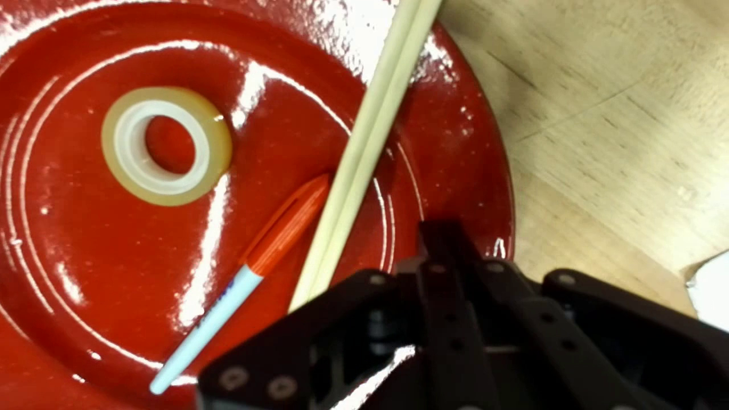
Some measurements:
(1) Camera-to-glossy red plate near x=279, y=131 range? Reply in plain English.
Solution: The depth of the glossy red plate near x=279, y=131 is 17.2cm.
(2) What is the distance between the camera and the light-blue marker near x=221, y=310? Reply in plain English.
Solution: By my estimate, the light-blue marker near x=221, y=310 is 19.1cm from the camera.
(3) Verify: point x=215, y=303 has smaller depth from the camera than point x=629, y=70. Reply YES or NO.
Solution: NO.
